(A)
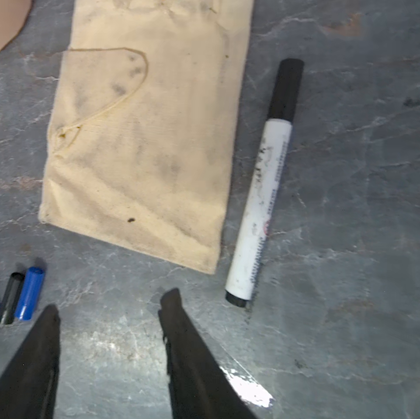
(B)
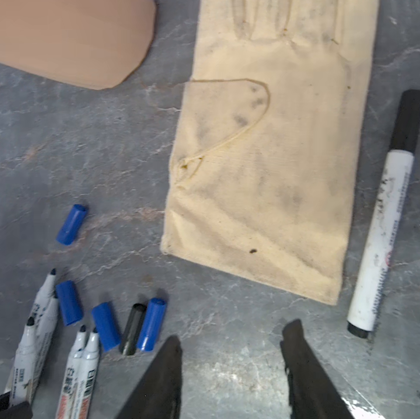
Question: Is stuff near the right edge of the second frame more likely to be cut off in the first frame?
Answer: no

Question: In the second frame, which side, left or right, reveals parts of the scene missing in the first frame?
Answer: left

